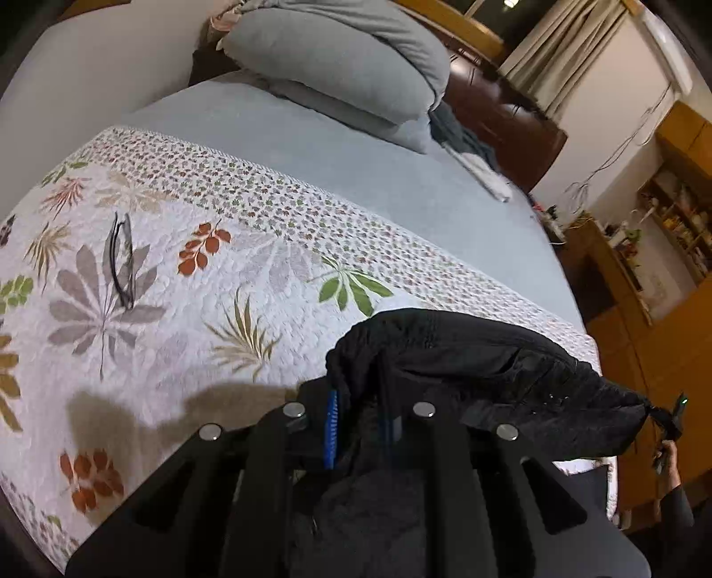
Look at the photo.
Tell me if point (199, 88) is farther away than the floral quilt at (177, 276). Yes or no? yes
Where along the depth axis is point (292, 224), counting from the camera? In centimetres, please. roughly 42.4 cm
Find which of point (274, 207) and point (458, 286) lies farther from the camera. point (458, 286)
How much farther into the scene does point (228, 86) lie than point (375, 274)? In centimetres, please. roughly 15.6 cm
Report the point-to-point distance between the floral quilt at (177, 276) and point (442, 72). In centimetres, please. roughly 93.3 cm
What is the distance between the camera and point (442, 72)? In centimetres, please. roughly 64.8 cm
